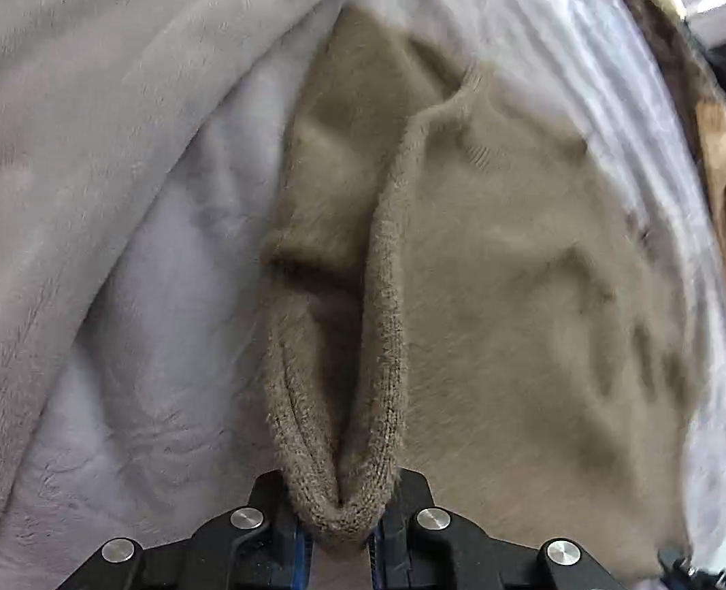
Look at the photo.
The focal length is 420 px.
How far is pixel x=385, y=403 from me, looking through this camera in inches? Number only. 3.8
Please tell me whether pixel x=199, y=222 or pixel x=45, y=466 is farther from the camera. pixel x=199, y=222
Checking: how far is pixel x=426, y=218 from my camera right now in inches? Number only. 7.3
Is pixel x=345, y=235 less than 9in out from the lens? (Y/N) Y
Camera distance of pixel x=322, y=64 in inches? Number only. 7.2
